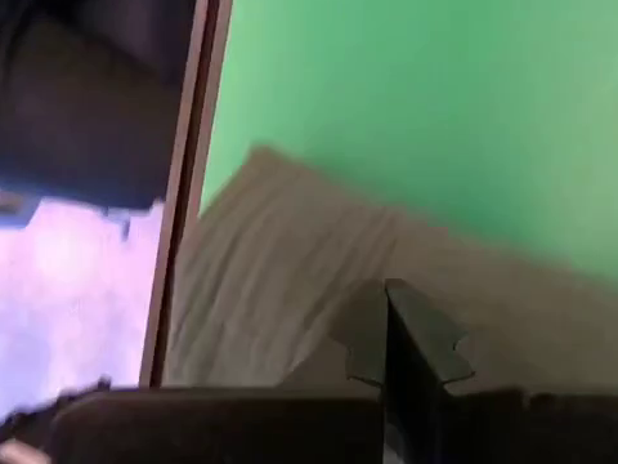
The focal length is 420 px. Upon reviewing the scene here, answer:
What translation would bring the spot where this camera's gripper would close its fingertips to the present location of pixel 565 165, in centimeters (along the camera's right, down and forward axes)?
(6.7, -4.1, 2.6)

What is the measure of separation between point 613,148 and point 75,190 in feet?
1.984

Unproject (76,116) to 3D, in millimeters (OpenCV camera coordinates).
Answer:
(-279, -139, 528)

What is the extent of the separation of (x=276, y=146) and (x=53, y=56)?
483mm

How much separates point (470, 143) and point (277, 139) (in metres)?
0.078

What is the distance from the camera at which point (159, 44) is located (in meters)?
0.590

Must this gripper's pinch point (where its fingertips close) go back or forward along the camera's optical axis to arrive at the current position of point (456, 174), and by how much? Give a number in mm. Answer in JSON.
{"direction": "forward", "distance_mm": 40}

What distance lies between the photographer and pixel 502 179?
0.464ft

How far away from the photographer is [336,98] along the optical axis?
0.547 feet

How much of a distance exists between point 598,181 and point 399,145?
0.069m

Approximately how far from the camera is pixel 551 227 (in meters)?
0.135

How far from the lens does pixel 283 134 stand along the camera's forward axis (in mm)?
177

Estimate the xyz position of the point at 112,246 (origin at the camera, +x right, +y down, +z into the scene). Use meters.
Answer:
(-0.517, 0.040, 1.154)

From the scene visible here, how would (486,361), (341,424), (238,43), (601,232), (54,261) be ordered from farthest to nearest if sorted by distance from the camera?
(54,261), (238,43), (601,232), (486,361), (341,424)

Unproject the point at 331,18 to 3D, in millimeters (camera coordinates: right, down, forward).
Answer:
(9, -86, 168)

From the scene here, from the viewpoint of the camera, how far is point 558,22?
135mm

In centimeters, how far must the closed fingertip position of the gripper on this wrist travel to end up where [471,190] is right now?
6.4

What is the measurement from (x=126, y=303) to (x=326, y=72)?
1.108 m

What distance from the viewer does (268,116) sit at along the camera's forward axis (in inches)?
7.06

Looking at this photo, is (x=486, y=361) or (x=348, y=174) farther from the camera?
(x=348, y=174)

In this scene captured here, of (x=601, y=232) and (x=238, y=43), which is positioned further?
(x=238, y=43)

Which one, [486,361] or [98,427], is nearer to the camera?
[98,427]

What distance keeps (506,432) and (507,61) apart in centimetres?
13.8

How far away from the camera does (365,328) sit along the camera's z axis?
7.4 cm

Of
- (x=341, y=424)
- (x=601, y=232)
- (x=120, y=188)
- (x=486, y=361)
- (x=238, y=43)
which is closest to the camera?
(x=341, y=424)

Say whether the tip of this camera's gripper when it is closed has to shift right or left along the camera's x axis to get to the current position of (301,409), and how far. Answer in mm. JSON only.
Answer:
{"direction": "left", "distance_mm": 21}

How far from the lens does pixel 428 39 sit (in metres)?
0.152
